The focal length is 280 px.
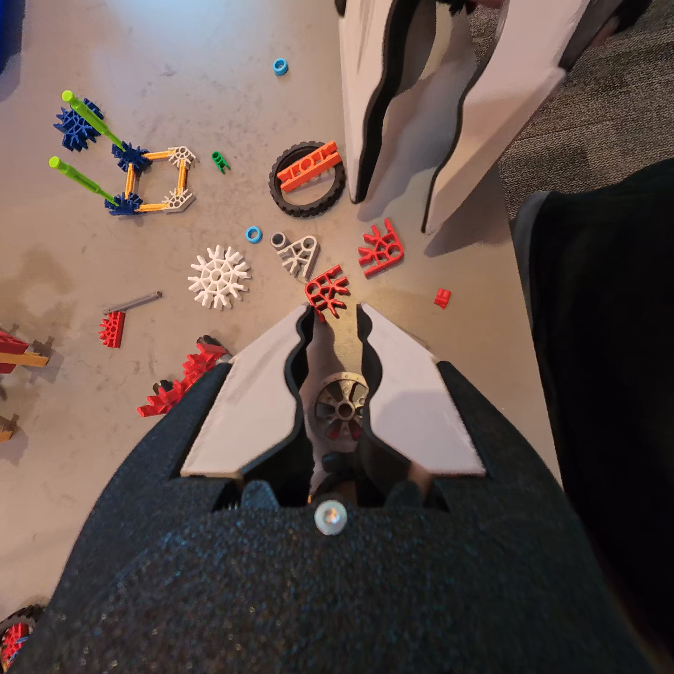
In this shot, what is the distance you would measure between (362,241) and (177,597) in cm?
15.3

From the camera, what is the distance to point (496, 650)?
38 millimetres

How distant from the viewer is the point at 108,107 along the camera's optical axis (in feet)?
0.679

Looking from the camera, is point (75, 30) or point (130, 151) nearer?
point (130, 151)

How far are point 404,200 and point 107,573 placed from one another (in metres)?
0.176

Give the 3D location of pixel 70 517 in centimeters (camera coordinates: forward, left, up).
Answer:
(17.0, 16.0, -10.9)

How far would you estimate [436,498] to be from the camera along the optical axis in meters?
0.061

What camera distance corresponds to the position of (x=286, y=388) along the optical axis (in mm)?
84

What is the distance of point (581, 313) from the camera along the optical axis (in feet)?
0.561

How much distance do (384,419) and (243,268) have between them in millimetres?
129

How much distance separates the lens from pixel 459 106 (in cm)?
9.8

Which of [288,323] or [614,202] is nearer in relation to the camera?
[288,323]

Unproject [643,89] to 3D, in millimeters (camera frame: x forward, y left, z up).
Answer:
(816, -884, 715)

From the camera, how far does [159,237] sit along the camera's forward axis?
0.184 meters

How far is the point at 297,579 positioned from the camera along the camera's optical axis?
4.4 cm

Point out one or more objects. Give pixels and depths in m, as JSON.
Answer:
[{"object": "grey wheel hub", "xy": [341, 408], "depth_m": 0.146}, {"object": "grey connector", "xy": [297, 255], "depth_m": 0.159}, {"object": "red fan-shaped connector", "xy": [326, 291], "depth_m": 0.158}, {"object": "orange connector", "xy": [306, 178], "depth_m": 0.163}]

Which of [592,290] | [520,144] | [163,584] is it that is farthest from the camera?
[520,144]

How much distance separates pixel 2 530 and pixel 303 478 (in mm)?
201
